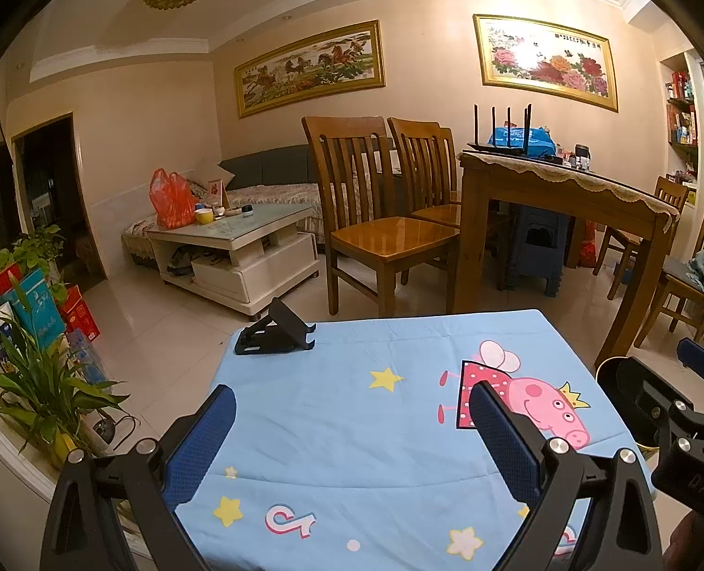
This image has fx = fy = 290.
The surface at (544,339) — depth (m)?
0.44 m.
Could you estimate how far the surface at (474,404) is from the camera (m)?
0.10 m.
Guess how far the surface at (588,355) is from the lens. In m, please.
0.95 m.
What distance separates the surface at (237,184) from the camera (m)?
3.00 m.
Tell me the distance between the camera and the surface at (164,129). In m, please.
2.42 m.
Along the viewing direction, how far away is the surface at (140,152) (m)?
2.25 m.
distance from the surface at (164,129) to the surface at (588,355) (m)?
4.13 m.
